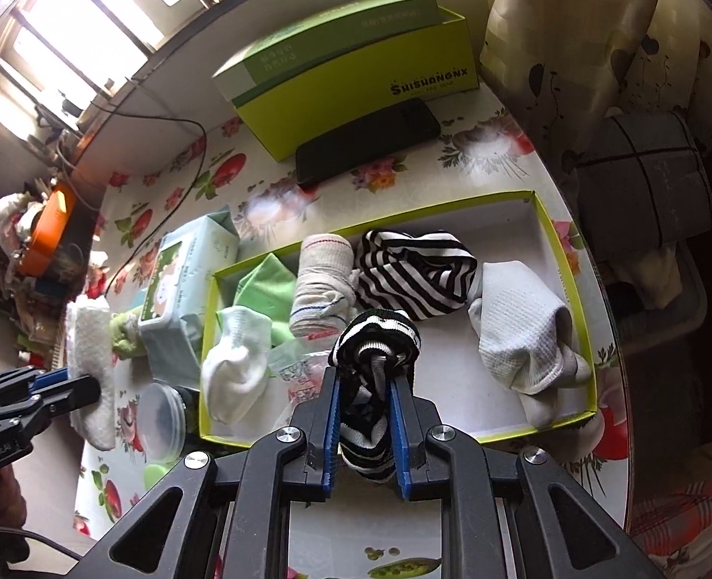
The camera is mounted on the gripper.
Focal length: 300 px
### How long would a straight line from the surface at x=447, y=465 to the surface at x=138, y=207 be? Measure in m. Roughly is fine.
Approximately 0.70 m.

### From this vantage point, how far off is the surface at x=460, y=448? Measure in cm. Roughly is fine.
It's about 7 cm away.

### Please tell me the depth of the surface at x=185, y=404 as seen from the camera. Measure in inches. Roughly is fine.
I'd say 8 in.

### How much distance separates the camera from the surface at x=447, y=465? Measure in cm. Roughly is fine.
Close to 7 cm.

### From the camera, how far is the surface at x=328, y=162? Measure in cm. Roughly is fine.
Close to 30 cm.

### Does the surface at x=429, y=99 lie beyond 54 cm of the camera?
No.

